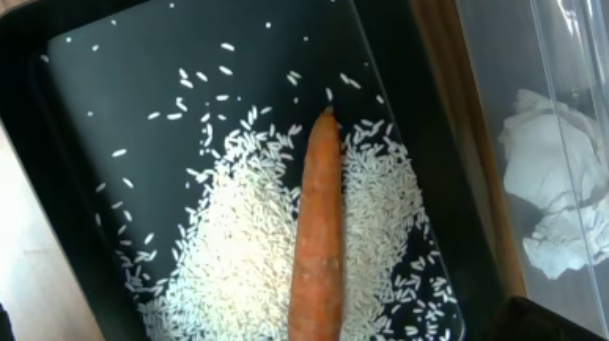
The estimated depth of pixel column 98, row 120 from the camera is 24.7 cm.
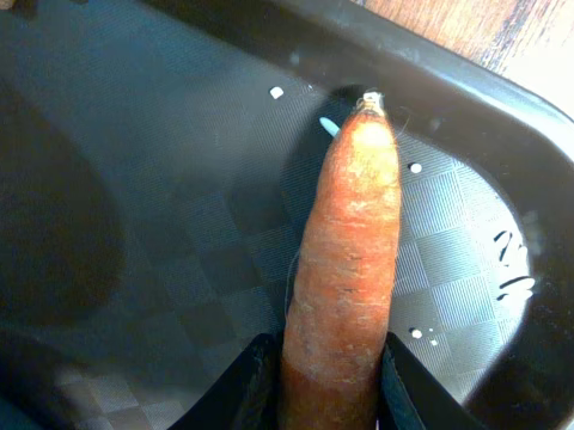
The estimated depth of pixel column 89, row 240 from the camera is 10.0 cm.
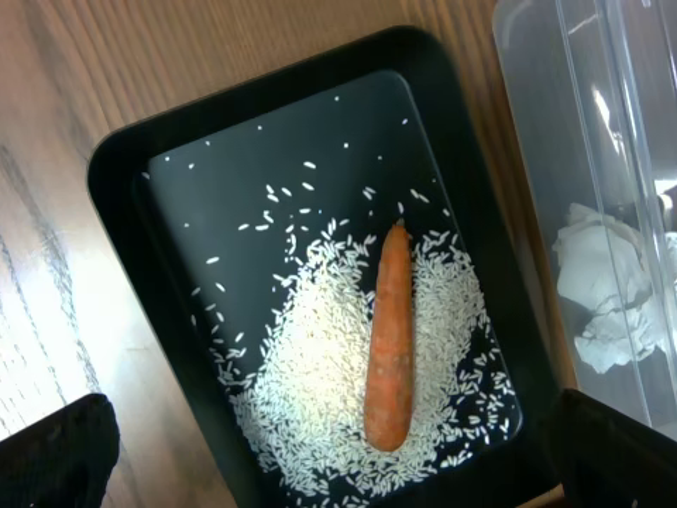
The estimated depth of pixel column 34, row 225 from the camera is 24.4 cm.
